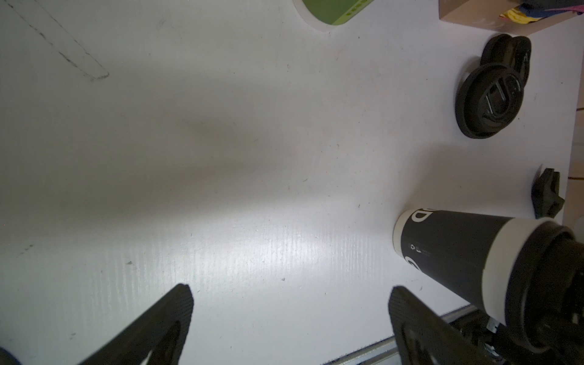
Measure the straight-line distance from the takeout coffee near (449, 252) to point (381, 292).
3.9 inches

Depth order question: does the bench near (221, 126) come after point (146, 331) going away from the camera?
Yes

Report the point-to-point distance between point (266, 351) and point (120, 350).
6.9 inches

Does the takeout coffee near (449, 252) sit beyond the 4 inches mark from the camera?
Yes

